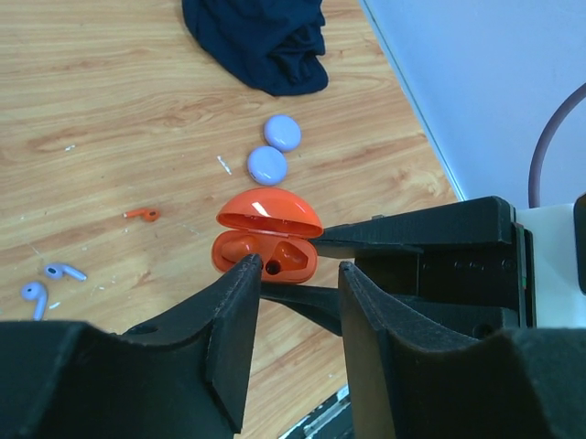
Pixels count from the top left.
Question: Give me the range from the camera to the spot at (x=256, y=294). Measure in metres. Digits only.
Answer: 0.143

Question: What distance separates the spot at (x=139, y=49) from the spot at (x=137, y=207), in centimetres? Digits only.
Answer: 19.4

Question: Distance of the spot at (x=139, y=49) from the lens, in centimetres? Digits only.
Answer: 41.4

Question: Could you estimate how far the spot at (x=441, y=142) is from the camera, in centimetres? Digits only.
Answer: 71.2

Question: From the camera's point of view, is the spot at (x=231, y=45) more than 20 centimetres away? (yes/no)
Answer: Yes.

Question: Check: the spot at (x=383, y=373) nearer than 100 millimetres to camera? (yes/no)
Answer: Yes.

